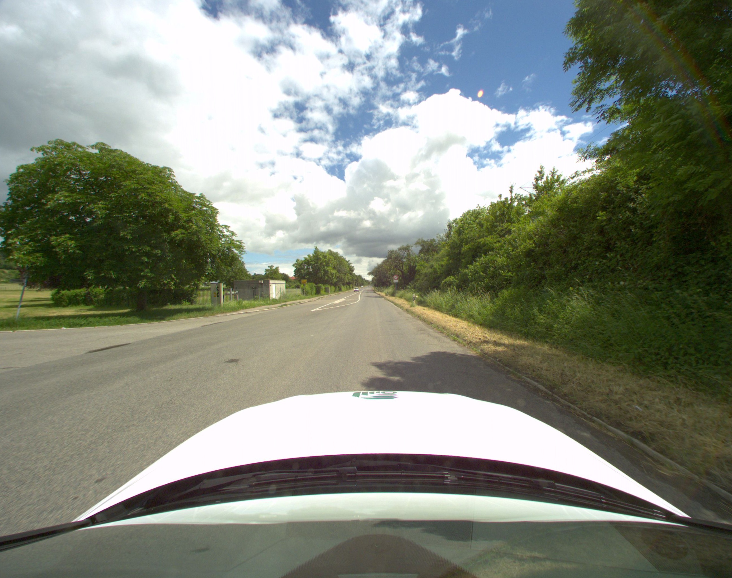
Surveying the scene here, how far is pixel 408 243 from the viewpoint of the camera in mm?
44214

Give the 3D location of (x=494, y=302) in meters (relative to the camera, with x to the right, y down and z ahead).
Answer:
(4.63, 0.56, 10.26)

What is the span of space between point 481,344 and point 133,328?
14.4 meters

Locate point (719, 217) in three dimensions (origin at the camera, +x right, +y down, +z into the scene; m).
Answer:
(7.30, -1.45, 5.73)

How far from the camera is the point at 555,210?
9.90 meters

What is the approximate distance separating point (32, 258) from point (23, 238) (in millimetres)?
2227

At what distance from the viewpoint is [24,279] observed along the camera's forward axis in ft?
43.2

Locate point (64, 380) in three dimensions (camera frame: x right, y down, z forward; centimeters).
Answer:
(-561, 168, 500)

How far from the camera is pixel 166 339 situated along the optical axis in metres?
9.21

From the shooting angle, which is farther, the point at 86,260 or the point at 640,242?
the point at 86,260

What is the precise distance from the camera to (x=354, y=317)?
14.0 m

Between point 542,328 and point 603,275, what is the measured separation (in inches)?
90.0

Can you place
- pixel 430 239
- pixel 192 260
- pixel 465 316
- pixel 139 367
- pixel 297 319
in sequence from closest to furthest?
pixel 139 367, pixel 465 316, pixel 297 319, pixel 192 260, pixel 430 239

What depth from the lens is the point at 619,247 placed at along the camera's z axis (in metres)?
7.38

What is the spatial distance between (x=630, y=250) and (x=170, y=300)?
3754 centimetres

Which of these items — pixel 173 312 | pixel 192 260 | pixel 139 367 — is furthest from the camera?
pixel 192 260

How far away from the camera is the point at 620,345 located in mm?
4947

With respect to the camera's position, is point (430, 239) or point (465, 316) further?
point (430, 239)

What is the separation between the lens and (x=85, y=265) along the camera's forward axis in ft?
47.5

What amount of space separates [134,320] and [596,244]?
20931 mm

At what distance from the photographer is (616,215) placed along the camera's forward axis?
301 inches

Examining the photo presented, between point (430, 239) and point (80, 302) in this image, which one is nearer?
point (80, 302)

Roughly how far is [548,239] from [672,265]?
5.26 m
